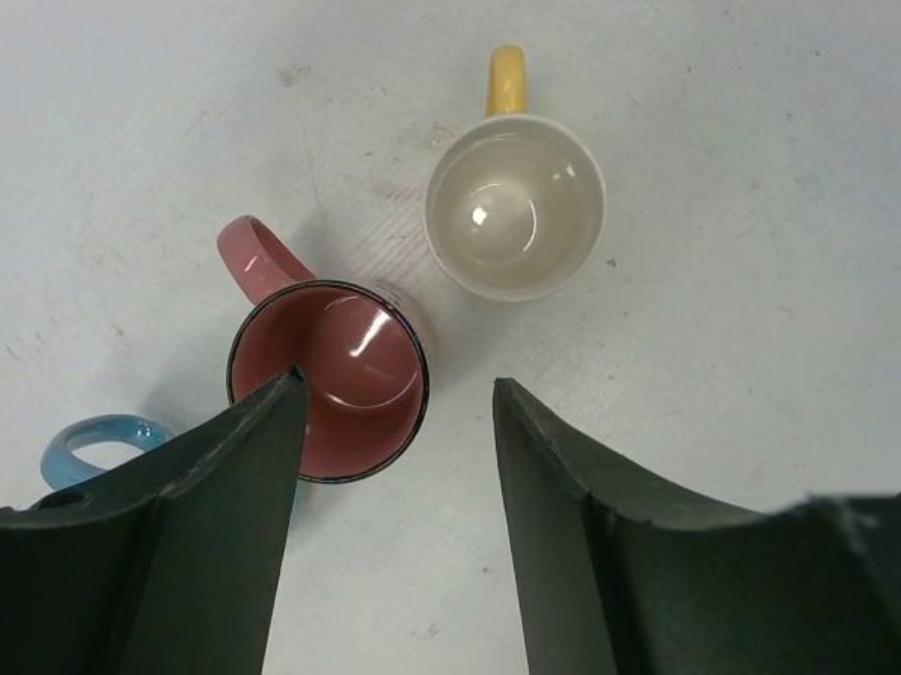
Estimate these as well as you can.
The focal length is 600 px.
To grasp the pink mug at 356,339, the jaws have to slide left.
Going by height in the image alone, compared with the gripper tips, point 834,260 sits higher.
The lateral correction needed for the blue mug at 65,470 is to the left.
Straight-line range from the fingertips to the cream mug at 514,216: 0.224 m.
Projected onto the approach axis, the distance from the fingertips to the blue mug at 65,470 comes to 0.036 m.
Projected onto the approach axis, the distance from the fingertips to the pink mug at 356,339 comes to 0.134 m.
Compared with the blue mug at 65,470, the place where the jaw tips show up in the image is higher.
